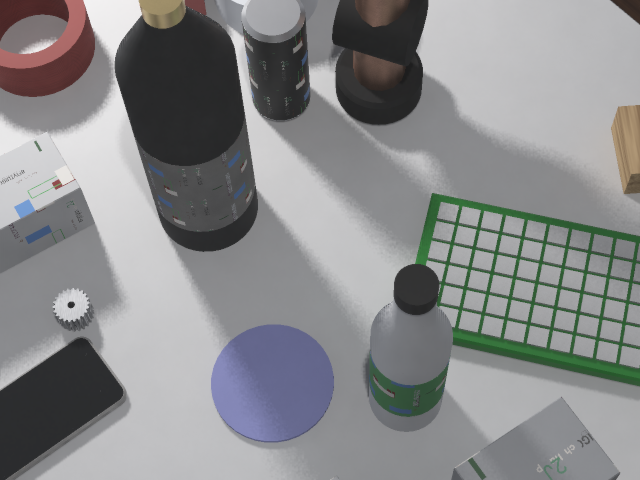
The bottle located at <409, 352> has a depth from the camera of 0.930 m.
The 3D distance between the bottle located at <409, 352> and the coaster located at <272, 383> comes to 0.192 m.
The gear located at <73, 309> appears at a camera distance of 1.101 m.
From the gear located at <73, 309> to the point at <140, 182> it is 0.140 m.
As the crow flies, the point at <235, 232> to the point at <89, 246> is 0.130 m.
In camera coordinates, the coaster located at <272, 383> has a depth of 1.088 m.
